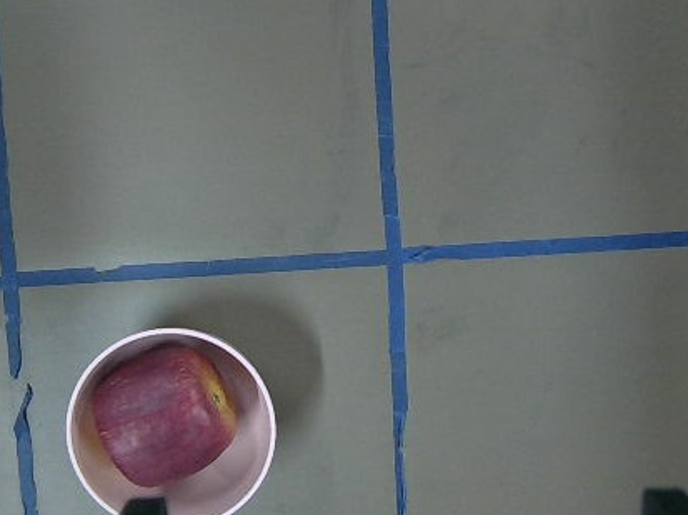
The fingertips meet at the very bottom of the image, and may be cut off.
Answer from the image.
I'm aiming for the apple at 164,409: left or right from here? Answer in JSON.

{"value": "left"}

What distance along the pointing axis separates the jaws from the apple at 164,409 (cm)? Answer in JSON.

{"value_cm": 26.7}

